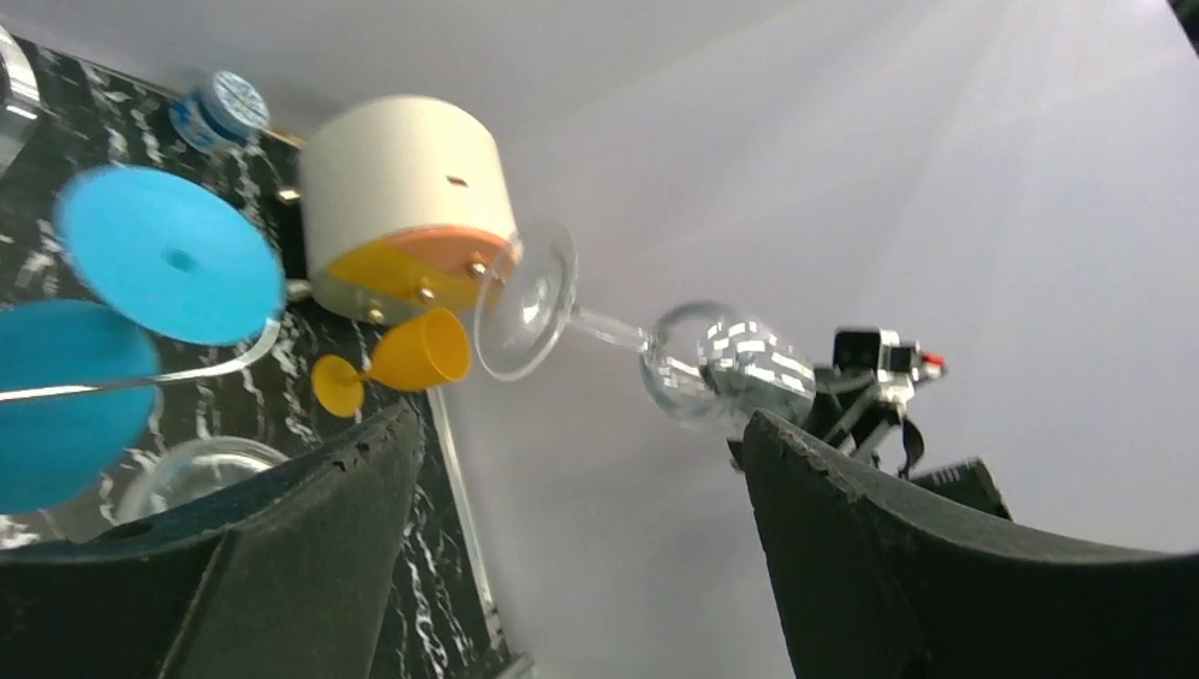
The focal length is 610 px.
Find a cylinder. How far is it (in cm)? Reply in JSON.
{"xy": [403, 198], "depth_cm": 61.7}
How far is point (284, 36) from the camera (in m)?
0.643
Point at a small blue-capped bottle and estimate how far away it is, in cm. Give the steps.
Location: (219, 111)
Endpoints: (185, 141), (257, 92)
Size in pixels = sqrt((257 - 185)**2 + (141 - 92)**2) = 87 px
True size ~ 9.1 cm
Distance = focal length * true size / size in pixels = 610 * 9.1 / 87 = 63.8 cm
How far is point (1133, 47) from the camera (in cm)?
61.7
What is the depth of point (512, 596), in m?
0.902
